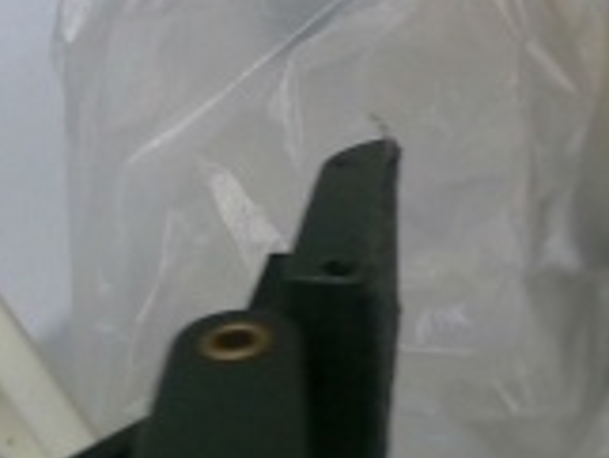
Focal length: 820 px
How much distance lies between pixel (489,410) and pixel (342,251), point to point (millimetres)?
roughly 86 mm
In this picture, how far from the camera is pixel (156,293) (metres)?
roughly 0.18 m
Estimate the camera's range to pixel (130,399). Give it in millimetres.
roughly 172 mm
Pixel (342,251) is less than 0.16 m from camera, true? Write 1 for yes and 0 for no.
1
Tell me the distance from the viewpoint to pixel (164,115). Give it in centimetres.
roughly 19 cm
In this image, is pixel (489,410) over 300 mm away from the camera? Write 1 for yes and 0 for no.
0
